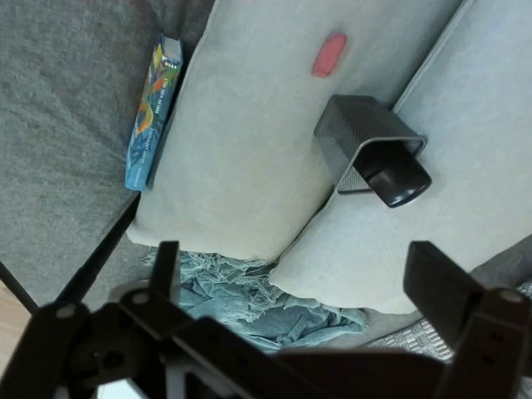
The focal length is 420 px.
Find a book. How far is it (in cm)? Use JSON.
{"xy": [167, 62], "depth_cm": 62.0}
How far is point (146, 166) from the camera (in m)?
0.715
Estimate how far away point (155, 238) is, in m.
0.793
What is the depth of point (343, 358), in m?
0.093
